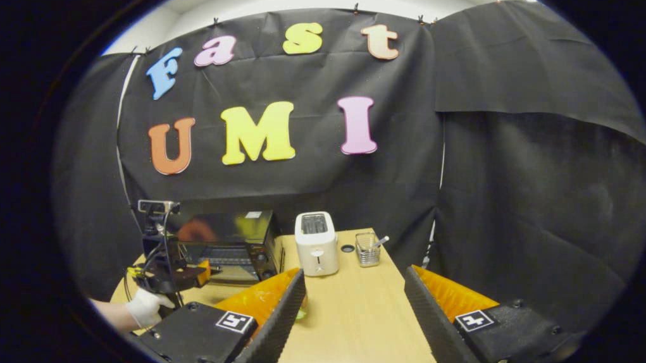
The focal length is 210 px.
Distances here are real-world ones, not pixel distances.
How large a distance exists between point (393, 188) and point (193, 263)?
0.92 metres

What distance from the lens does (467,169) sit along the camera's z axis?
0.71 meters

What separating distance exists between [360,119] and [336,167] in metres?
0.27

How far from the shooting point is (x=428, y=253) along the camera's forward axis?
101.2 centimetres

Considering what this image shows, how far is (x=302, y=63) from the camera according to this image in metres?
0.82

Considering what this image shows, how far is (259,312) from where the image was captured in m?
0.08

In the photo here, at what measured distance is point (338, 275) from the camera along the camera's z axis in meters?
0.59

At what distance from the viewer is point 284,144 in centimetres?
90.4

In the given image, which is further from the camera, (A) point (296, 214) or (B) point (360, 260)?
(A) point (296, 214)

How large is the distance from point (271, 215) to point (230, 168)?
42.0 cm

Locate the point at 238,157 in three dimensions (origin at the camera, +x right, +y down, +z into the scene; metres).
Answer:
(-0.403, -0.135, 0.905)

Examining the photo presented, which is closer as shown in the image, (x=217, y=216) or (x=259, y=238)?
(x=259, y=238)

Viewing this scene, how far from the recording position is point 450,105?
726mm

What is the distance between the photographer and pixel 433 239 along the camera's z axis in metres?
0.98

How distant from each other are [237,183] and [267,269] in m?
0.55

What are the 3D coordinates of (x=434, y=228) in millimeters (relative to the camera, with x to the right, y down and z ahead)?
(617, 293, 973)

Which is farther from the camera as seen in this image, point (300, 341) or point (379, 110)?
point (379, 110)

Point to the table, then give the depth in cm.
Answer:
(357, 327), 37.1 cm

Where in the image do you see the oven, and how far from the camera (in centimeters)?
[224, 245], 49.7 centimeters
